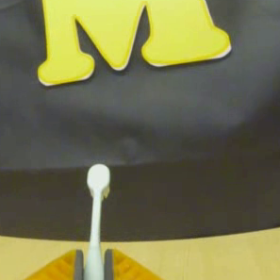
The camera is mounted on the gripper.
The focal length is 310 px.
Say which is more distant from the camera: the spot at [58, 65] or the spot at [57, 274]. the spot at [58, 65]
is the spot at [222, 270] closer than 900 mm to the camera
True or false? true
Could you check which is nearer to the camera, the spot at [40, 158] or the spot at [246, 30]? the spot at [246, 30]
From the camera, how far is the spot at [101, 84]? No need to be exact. 513 mm
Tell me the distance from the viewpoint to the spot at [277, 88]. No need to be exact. 450 mm
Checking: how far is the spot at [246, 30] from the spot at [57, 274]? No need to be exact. 480 mm
